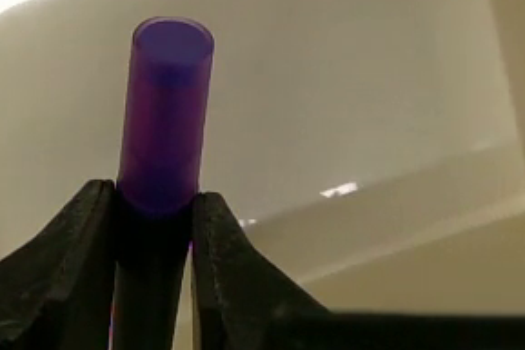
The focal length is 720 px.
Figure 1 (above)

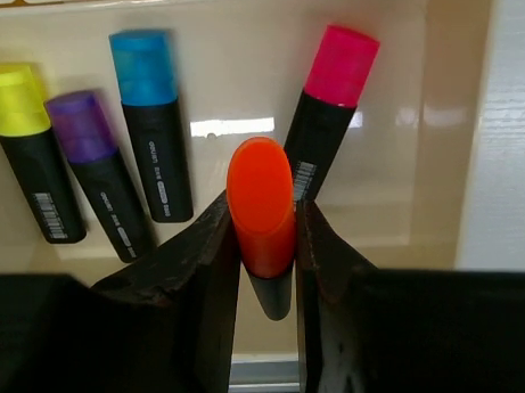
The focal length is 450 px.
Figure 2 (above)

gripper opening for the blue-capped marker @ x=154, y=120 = 2.6 centimetres
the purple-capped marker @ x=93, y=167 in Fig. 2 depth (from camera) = 22.7 centimetres
